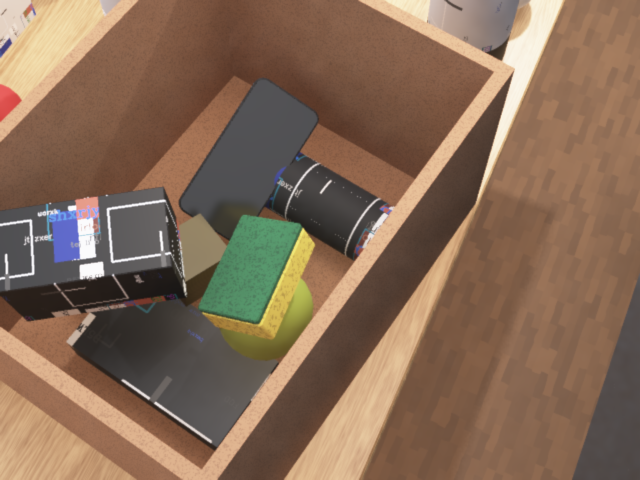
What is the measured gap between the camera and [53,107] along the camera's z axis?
0.77 meters

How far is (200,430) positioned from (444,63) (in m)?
0.36

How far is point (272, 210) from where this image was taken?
0.92m

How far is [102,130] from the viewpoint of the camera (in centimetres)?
84.8

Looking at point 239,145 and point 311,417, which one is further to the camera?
point 239,145

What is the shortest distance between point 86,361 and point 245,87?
0.33m

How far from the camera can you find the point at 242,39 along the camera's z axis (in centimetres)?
95.0

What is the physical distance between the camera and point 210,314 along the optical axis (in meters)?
0.75

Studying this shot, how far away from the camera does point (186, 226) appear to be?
2.760 feet

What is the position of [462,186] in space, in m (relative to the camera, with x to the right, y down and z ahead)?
(0.123, -0.046, 0.834)

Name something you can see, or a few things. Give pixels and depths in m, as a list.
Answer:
- box (91,254): 0.717 m

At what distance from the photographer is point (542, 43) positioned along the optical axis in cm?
104.1

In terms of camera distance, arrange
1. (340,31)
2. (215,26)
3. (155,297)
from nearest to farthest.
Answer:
1. (155,297)
2. (340,31)
3. (215,26)

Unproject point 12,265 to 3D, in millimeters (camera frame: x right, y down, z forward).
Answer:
(-228, 19, 715)

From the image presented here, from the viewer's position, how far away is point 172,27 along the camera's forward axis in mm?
859

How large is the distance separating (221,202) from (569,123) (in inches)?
44.83

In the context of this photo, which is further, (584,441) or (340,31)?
(584,441)

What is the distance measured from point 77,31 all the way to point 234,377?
453 mm
